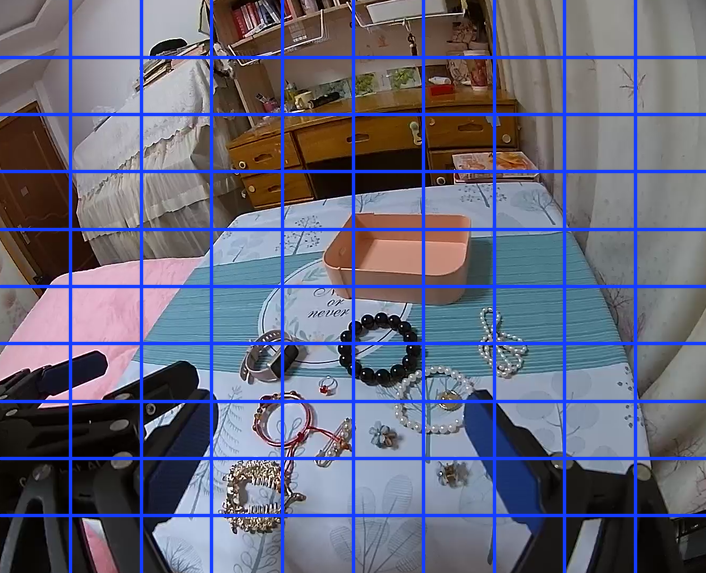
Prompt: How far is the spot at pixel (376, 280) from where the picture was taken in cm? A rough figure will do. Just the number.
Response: 38

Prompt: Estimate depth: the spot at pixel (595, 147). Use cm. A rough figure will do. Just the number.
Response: 46

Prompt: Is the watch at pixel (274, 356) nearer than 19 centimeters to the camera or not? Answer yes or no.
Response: no

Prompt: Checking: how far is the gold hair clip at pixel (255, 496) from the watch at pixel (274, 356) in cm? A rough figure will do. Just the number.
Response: 15

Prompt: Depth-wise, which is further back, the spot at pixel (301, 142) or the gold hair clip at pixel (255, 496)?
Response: spot at pixel (301, 142)

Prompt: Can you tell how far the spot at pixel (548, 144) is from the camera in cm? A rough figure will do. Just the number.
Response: 78

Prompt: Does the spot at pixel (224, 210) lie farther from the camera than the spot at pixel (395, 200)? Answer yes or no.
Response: yes

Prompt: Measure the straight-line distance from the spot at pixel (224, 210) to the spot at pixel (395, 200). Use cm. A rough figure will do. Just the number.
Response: 113

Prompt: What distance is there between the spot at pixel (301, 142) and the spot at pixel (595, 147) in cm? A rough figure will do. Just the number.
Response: 105

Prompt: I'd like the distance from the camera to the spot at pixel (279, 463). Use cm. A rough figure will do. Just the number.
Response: 26

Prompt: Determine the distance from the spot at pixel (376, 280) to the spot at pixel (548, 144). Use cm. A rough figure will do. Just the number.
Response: 82

